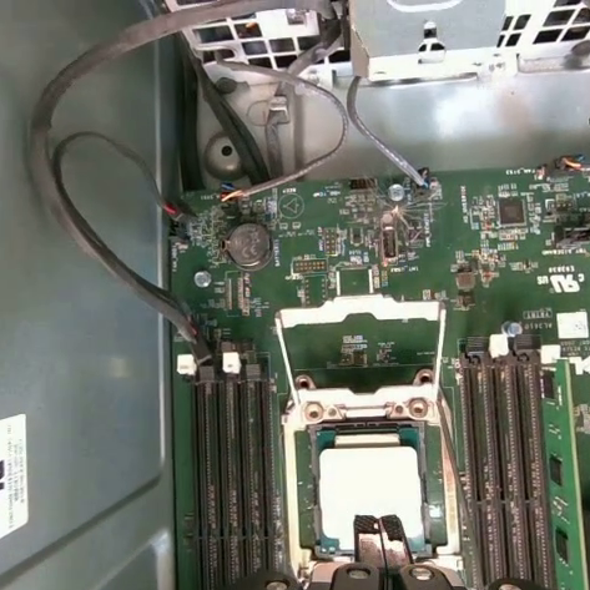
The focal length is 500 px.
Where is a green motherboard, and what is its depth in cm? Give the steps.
Pixel: (568, 281)
Endpoints: (442, 174), (442, 555)
Span in the image = 555 - 174 = 381 px
Actual span ≈ 17.2 cm
Depth = focal length * actual span / span in the image = 500 * 17.2 / 381 = 22.6 cm
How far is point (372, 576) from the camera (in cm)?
10.5
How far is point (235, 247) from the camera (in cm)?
23.3
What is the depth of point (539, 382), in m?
0.21
